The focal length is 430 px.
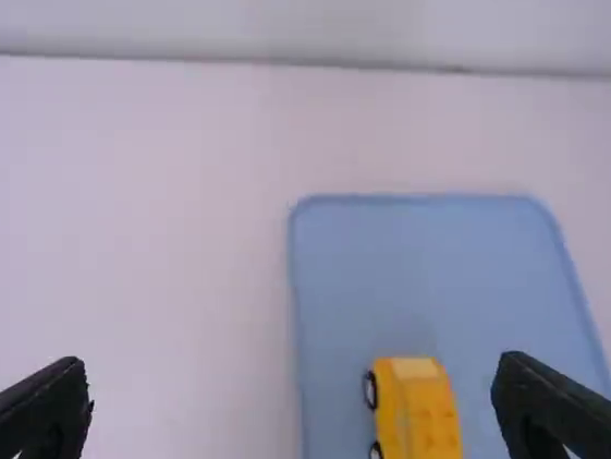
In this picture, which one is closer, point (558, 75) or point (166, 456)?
point (166, 456)

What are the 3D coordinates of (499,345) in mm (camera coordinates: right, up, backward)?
(169, -101, -379)

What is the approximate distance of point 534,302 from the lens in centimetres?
40.2

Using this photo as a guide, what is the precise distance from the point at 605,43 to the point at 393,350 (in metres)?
0.42

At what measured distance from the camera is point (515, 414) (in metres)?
0.09

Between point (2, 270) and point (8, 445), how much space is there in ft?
1.09

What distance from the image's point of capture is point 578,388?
7.4cm

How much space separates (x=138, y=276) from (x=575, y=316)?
1.293ft

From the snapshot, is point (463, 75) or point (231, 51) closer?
point (231, 51)

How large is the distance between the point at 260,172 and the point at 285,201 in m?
0.04

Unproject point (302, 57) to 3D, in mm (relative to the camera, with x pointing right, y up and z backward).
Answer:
(-4, 191, -470)

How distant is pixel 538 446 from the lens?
0.273 feet

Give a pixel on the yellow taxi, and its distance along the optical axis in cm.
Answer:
(425, 425), 27.1 cm

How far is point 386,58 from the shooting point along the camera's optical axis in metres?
0.48

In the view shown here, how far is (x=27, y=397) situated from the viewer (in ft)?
0.24

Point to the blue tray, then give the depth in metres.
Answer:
(408, 272), 0.393 metres

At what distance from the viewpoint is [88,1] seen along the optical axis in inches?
15.25

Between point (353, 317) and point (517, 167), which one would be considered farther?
point (517, 167)

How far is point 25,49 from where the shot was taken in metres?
0.43
